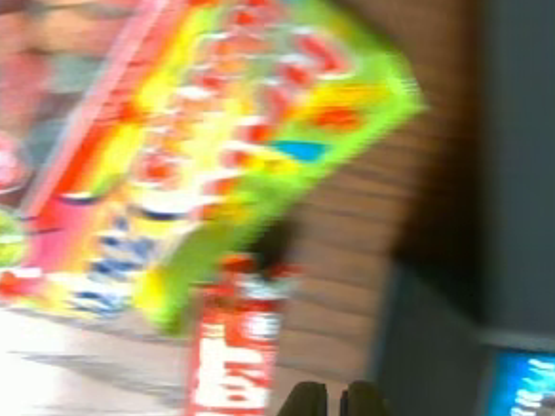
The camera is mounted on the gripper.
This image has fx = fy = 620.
The point at (196, 236) is less than 0.4 m from camera, true?
A. No
B. Yes

B

How far are the point at (339, 226) and the point at (223, 378) from each other?
A. 0.06 m
B. 0.15 m
C. 0.22 m
D. 0.10 m

A

Tell me how far it is between the point at (411, 346) and the point at (200, 274).
A. 0.16 m
B. 0.35 m
C. 0.08 m

C

Tell me the distance from the camera to the point at (432, 240).
A. 0.41 m
B. 0.23 m

B

